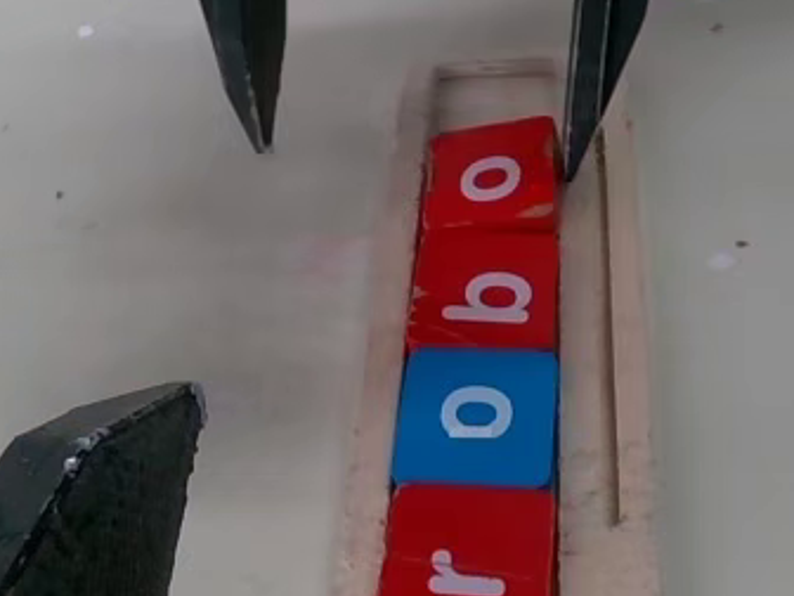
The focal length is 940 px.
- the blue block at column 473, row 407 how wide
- Looks like 3.0cm.
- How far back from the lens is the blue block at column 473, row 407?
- Roughly 17.7cm from the viewpoint.
